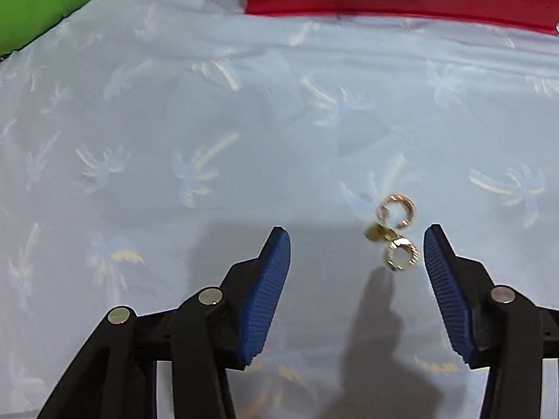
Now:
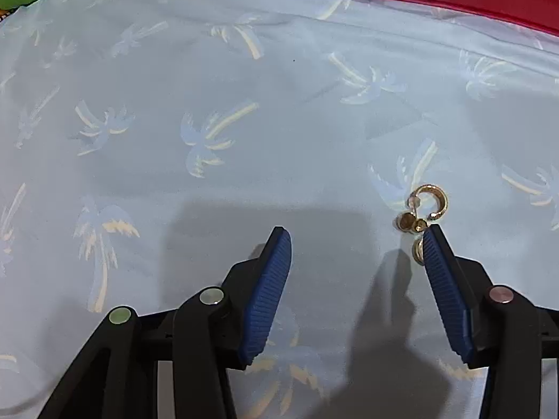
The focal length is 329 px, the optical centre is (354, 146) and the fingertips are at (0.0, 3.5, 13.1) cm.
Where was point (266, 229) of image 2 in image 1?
[264, 234]
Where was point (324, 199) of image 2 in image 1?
[301, 217]
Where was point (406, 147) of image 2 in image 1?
[376, 162]
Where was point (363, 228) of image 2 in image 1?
[338, 241]
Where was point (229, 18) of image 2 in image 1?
[208, 53]
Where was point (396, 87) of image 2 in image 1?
[366, 104]
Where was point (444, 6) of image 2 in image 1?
[413, 16]
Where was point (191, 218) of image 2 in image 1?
[187, 244]
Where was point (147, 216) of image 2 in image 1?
[149, 245]
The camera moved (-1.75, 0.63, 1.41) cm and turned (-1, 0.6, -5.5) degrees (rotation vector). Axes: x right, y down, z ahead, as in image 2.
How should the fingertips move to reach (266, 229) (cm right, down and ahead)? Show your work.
Same point in image 1: (264, 234)
Lens distortion: too large to triangulate
Depth ≈ 13.6 cm
Right of the camera ≈ -3.8 cm
Down from the camera ≈ 3.6 cm
From the fingertips = (right, down, depth) - fingertips = (-3.8, 3.6, 13.6) - (0.0, 3.5, 13.1) = (-3.8, 0.1, 0.5) cm
If I closed now, would that point be between the fingertips? maybe
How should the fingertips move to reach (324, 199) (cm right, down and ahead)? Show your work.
Same point in image 1: (301, 217)
Lens distortion: small
With the camera's turn undone = (301, 217) rotated by (1, -0.6, 5.5) degrees = (291, 206)
Shift in x = 291 - 324 = -33 px
Pixels from centre = 291 - 354 = -63 px
Depth = (focal length · move right - pixels from centre · move ahead) / shift = (329 · (-1.75) - (-63) · 1.41) / (-33) = (-575.75 - (-88.83)) / (-33) = -486.92 / (-33) = 14.8 cm
Right of the camera = (x - centre x) · depth / focal length = (324 - 354) · 14.8 / 329 = -1.3 cm
Down from the camera = (y - centre y) · depth / focal length = (199 - 146) · 14.8 / 329 = 2.4 cm
From the fingertips = (right, down, depth) - fingertips = (-1.3, 2.4, 14.8) - (0.0, 3.5, 13.1) = (-1.3, -1.1, 1.7) cm
If I closed now, would that point be between the fingertips? no
